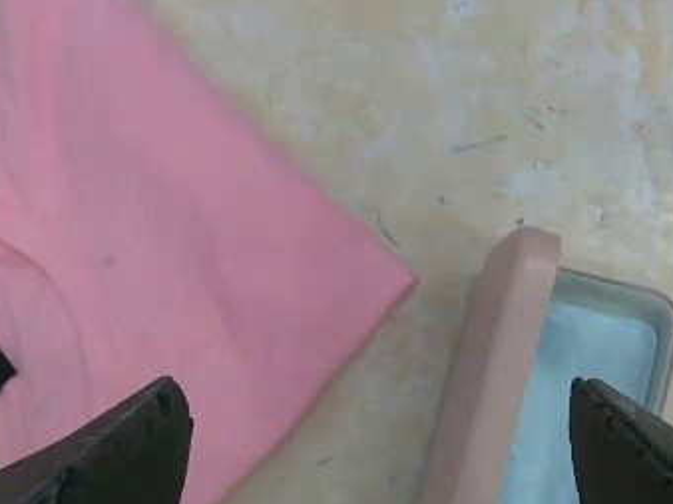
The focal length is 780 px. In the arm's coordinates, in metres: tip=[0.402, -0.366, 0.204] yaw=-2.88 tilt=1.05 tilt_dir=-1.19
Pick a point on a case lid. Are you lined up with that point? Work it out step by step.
Case lid: at (474, 463)
Going straight down, the gripper lands at: (456, 417)
Offset right in the picture ≈ 0.008 m
Offset up in the picture ≈ -0.014 m
Picture right, in the arm's axes = (cos(yaw), sin(yaw)) = (cos(-2.88), sin(-2.88)) = (-0.966, -0.259)
Picture up, in the arm's axes = (-sin(yaw), cos(yaw)) = (0.259, -0.966)
Move = offset right × picture right + offset up × picture up = 0.008 × (-0.966, -0.259) + (-0.014) × (0.259, -0.966) = (-0.011, 0.011) m
Goal = tip + move = (0.402, -0.366) + (-0.011, 0.011) = (0.391, -0.355) m
Length of the move = √((-0.011)² + 0.011²) = 0.016 m
Lined up (within 0.02 m)? 0.016 < 0.02, so yes
